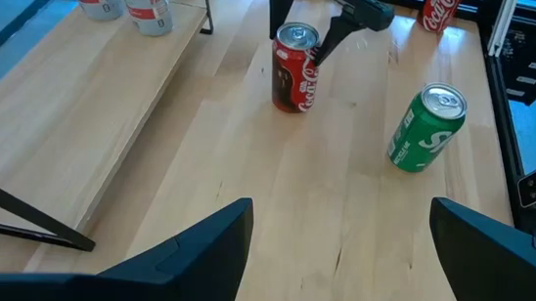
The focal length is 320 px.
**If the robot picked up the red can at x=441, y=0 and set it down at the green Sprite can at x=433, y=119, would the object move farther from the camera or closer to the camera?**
closer

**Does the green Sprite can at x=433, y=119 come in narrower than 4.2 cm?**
no

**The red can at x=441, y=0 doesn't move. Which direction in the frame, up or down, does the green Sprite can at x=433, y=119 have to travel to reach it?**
up

